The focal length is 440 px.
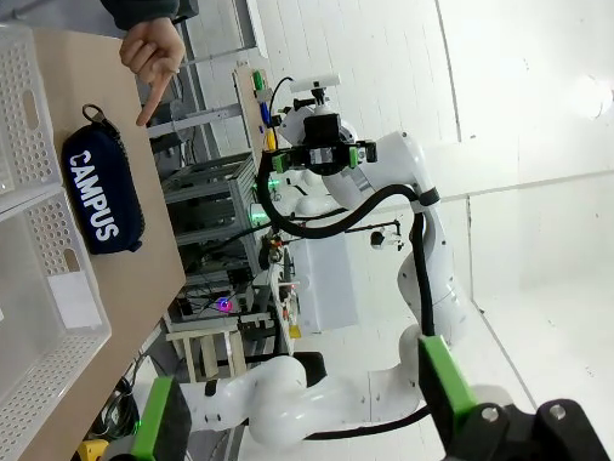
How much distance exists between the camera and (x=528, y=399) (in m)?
2.395

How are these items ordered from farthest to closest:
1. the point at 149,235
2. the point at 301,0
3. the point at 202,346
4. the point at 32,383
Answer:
the point at 301,0 → the point at 202,346 → the point at 149,235 → the point at 32,383

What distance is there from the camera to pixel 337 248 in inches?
83.13

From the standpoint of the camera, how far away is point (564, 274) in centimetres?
363.1

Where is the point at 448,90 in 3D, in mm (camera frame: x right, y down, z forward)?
(1152, -1132, 3329)

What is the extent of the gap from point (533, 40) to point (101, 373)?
384.6 cm

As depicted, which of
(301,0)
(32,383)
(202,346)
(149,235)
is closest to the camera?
(32,383)

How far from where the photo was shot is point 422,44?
10.656 ft

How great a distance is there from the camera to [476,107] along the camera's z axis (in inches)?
131.56

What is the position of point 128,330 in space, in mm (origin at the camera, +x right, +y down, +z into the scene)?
(-310, 174, 708)

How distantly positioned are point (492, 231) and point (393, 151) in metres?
3.286

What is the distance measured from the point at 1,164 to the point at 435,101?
3.371 metres

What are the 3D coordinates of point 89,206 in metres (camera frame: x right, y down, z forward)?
(-0.333, -0.038, 0.618)

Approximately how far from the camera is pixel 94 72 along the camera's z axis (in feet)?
2.320

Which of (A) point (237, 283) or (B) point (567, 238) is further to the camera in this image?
(B) point (567, 238)

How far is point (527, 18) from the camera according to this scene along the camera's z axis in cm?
310.4

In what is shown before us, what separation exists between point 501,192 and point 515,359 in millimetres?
1423

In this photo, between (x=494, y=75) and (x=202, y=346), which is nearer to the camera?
(x=202, y=346)

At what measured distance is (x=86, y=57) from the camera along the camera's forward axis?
68.4cm

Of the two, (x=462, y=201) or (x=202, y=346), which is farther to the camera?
(x=462, y=201)

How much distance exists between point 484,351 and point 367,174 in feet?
9.148

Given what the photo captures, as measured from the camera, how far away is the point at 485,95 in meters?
3.310

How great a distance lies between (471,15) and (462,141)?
1064 mm
